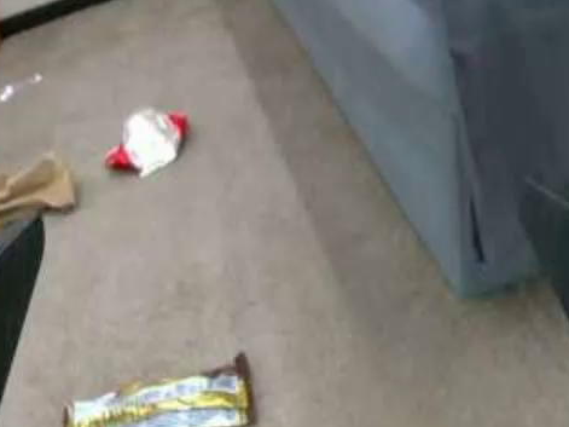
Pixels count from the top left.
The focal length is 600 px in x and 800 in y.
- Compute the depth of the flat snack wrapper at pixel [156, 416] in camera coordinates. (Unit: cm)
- ~61.4 centimetres
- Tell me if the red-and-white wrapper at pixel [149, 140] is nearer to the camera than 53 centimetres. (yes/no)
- No
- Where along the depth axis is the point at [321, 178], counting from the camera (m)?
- ~0.893 metres
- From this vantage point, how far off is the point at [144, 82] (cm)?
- ~131.6 centimetres
